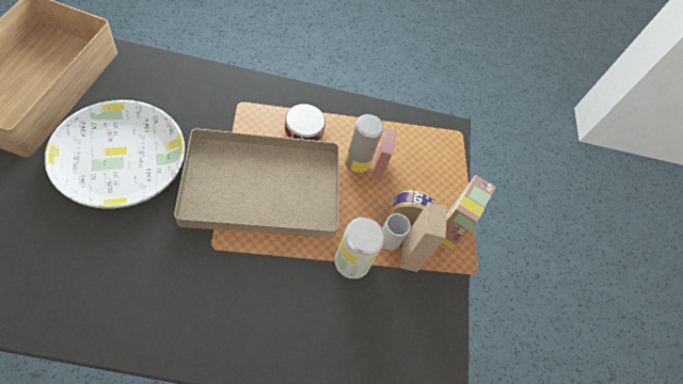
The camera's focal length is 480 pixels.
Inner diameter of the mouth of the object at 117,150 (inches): 9 inches
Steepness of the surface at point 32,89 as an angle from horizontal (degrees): 0°
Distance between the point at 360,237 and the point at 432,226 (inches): 5 inches
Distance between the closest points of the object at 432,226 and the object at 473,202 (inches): 1 inch
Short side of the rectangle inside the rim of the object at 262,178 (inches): 8 inches
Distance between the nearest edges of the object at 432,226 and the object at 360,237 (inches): 2 inches
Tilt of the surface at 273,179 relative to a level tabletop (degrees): 0°
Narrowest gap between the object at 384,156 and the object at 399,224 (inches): 5 inches
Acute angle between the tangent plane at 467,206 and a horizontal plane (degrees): 0°
